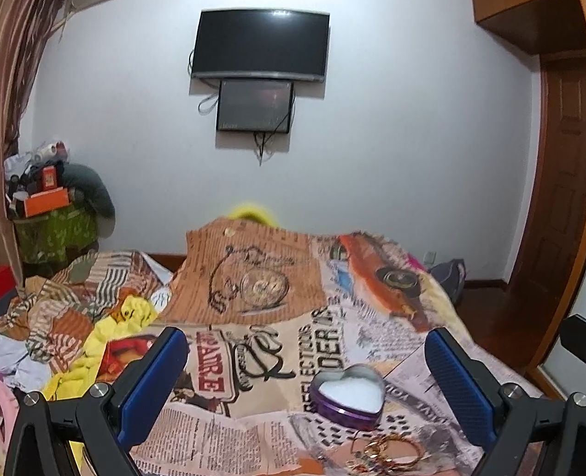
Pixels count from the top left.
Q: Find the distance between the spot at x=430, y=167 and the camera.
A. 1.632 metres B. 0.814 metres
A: A. 1.632 metres
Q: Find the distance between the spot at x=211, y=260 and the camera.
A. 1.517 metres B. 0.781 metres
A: B. 0.781 metres
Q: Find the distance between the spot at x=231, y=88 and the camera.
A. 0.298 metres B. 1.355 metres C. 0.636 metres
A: B. 1.355 metres
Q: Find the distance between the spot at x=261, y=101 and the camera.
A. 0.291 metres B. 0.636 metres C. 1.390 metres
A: C. 1.390 metres
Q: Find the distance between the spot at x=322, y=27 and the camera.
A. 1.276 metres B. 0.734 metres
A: A. 1.276 metres
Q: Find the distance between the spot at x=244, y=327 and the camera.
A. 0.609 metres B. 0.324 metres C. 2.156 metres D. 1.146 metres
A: A. 0.609 metres
